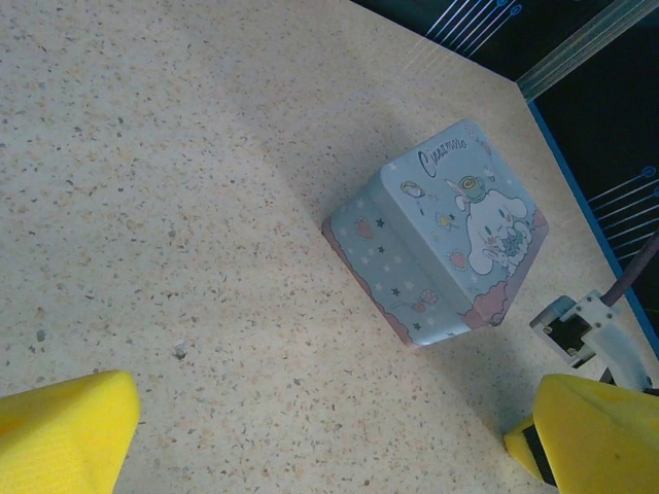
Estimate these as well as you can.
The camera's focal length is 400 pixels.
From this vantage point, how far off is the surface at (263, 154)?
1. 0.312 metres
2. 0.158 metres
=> 1
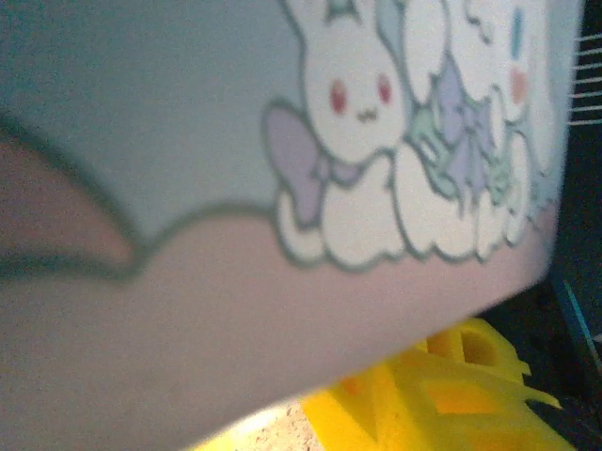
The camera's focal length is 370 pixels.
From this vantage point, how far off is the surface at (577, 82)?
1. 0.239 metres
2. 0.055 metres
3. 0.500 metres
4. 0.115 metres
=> 3
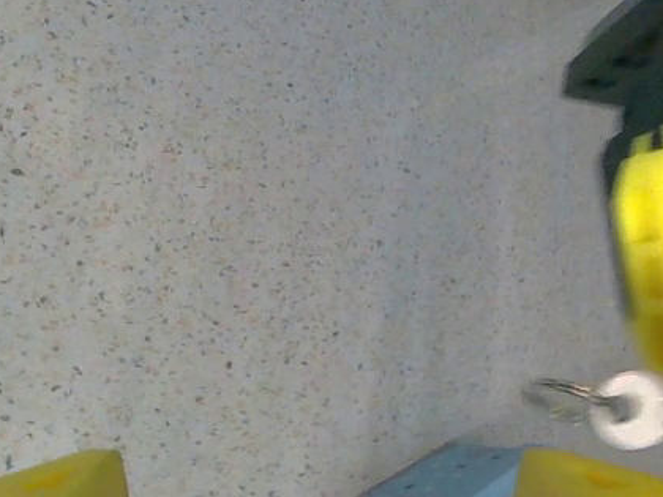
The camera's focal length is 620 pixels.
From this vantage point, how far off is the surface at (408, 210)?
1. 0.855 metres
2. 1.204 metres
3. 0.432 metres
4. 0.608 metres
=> 3
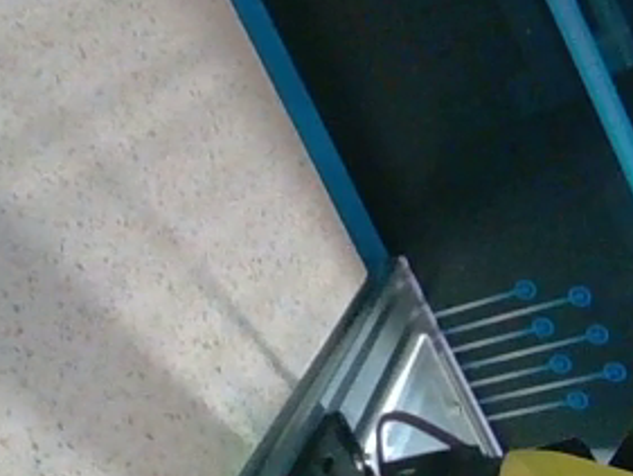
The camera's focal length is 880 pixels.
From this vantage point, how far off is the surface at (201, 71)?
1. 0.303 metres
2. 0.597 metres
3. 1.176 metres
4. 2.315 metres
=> 2
